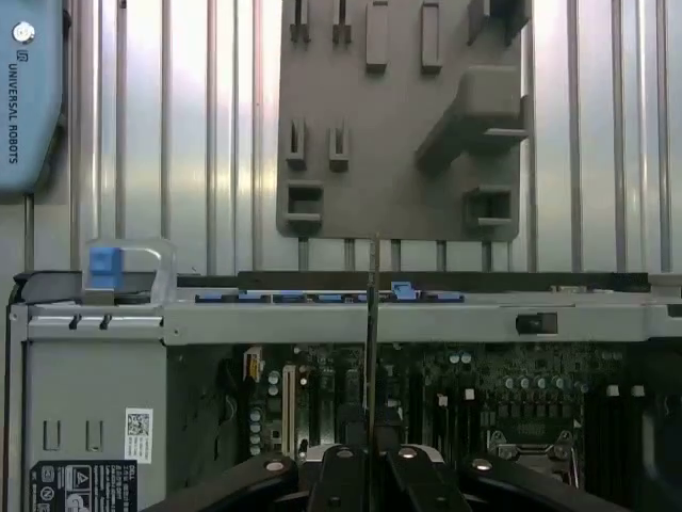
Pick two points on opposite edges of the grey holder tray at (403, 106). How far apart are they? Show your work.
Real span ≈ 19.7 cm
Opposite edges: (280, 115), (522, 121)
Span in the image = √((522 - 280)² + (121 - 115)²) = 242 px
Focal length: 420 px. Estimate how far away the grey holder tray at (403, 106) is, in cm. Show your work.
Distance from the camera = focal length × real span / span in the image = 420 × 19.7 / 242 = 34.2 cm
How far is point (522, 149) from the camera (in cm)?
36.8
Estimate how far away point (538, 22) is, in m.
0.369
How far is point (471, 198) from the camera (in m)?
0.346
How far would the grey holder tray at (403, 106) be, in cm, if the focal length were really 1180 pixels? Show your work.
Distance from the camera = focal length × real span / span in the image = 1180 × 19.7 / 242 = 96.1 cm
